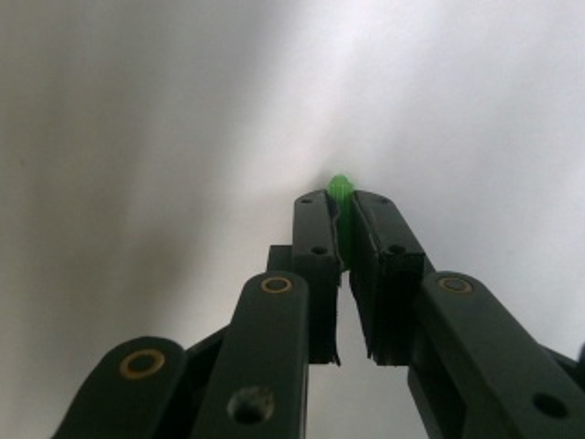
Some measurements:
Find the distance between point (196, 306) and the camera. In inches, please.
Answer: ~4.8 inches
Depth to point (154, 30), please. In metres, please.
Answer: ~0.101 metres
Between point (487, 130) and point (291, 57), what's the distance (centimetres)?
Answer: ~5.5 centimetres
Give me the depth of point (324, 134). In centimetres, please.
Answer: ~10.6 centimetres
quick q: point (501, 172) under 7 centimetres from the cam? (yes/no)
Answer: no
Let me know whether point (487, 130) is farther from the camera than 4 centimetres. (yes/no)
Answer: yes
